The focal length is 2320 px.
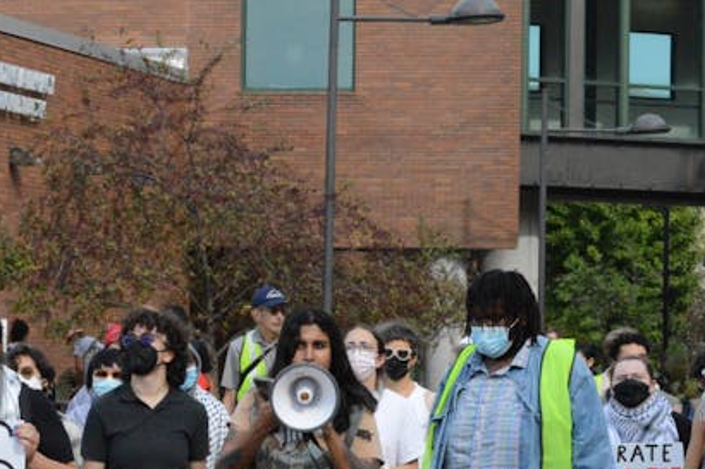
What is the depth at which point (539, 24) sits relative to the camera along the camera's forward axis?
4632cm

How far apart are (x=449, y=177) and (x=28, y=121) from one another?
914 cm

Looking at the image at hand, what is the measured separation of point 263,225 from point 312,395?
22.6m

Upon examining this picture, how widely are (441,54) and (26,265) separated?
1211 centimetres

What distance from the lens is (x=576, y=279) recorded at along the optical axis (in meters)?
70.2

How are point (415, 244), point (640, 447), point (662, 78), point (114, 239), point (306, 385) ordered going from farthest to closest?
point (662, 78) > point (415, 244) > point (114, 239) > point (640, 447) > point (306, 385)

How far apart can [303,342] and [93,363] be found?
11.1 feet

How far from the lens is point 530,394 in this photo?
8.65 m

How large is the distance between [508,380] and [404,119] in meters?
31.4

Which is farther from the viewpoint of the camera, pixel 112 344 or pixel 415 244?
pixel 415 244

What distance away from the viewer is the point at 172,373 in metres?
10.3

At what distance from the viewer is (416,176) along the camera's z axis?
39.9 meters

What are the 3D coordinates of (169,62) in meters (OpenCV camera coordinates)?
(-3.03, -2.85, 38.57)

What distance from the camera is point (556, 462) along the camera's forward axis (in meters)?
8.54

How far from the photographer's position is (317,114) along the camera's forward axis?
3956cm

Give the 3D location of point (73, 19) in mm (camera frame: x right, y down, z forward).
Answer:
(-4820, -3719, 40126)

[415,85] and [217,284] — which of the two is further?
[415,85]

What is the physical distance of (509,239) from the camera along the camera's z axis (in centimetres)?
4031

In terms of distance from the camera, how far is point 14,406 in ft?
28.5

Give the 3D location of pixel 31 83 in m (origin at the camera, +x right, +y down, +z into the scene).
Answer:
(-4.57, -2.17, 33.10)

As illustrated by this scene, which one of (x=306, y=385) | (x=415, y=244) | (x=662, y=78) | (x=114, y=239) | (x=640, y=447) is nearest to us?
(x=306, y=385)

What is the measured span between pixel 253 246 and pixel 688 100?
1717 cm
